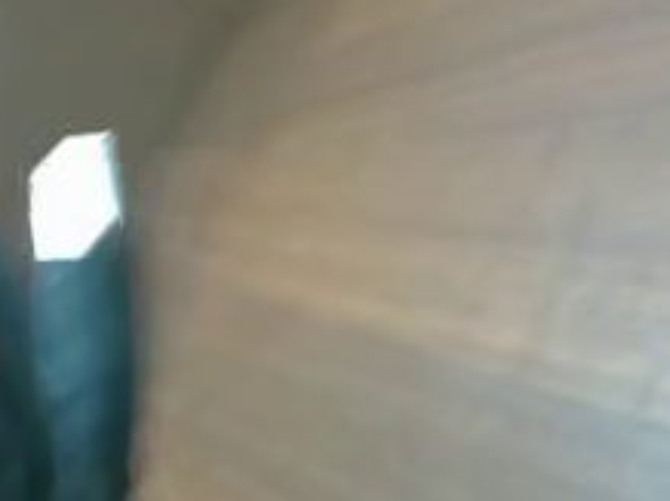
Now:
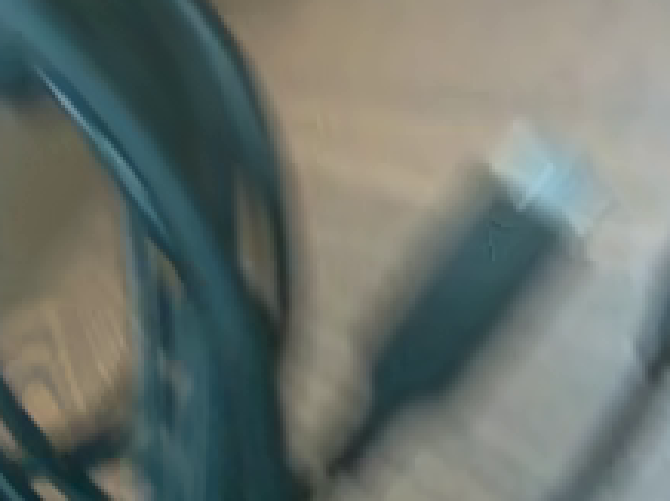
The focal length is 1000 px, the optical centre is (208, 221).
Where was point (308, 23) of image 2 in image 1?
[279, 153]
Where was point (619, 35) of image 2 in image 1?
[572, 168]
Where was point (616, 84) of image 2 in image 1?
[573, 216]
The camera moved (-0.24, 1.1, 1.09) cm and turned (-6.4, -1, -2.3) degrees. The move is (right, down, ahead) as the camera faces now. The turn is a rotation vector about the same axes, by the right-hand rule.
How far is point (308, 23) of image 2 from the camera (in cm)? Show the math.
Same point in image 1: (279, 153)
Lens distortion: small
Without the rotation = (279, 153) rotated by (6.4, 1, 2.3) degrees = (303, 43)
Shift in y = 43 - 23 = 20 px
Pixels from centre = 43 - 221 = -178 px
Depth = (focal length × move down - pixels from centre × move ahead) / shift = (1000 × 1.1 - (-178) × 1.09) / 20 = (1100 - (-194.02)) / 20 = 1294.02 / 20 = 64.7 cm
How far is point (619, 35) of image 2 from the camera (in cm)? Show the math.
Same point in image 1: (572, 168)
Lens distortion: small
Without the rotation = (572, 168) rotated by (6.4, 1, 2.3) degrees = (600, 70)
Shift in y = 70 - 35 = 35 px
Pixels from centre = 70 - 221 = -151 px
Depth = (focal length × move down - pixels from centre × move ahead) / shift = (1000 × 1.1 - (-151) × 1.09) / 35 = (1100 - (-164.59)) / 35 = 1264.59 / 35 = 36.1 cm
